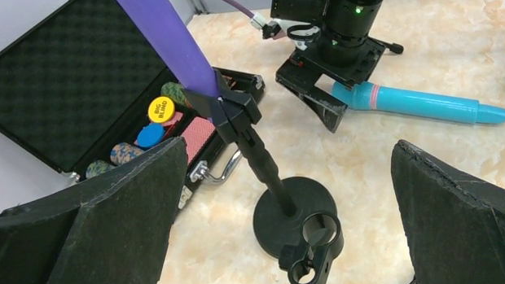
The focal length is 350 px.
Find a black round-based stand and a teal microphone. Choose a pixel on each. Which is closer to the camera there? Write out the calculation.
Black round-based stand: pixel (275, 225), depth ≈ 44.0 cm
Teal microphone: pixel (369, 97), depth ≈ 51.2 cm
Compare the depths: 44.0 < 51.2
Answer: black round-based stand
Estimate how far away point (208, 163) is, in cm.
53.9
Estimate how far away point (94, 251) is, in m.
0.08
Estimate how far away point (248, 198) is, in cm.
50.0
